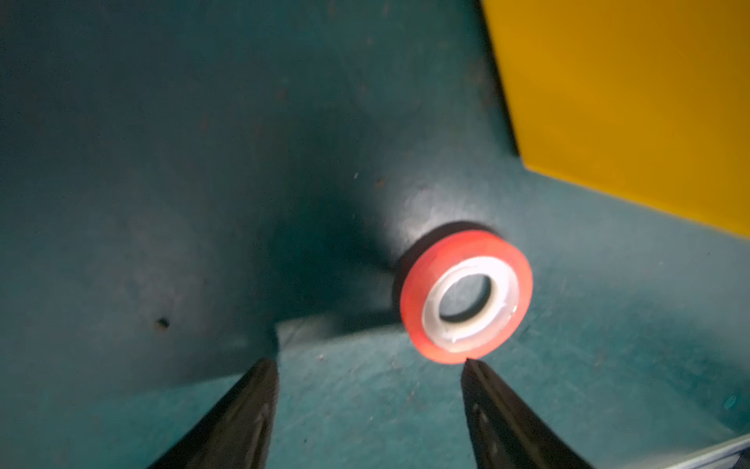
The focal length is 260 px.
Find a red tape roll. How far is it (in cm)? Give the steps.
Position in the image: (467, 249)
Opposite edges: (408, 333), (524, 256)
Size in the image = sqrt((524 - 408)**2 + (333 - 256)**2) = 139 px
True size ~ 5.0 cm
Depth = focal length * true size / size in the image = 260 * 5.0 / 139 = 9.4 cm
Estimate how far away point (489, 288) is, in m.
0.104
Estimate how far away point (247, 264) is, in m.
0.082
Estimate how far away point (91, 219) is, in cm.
7.0
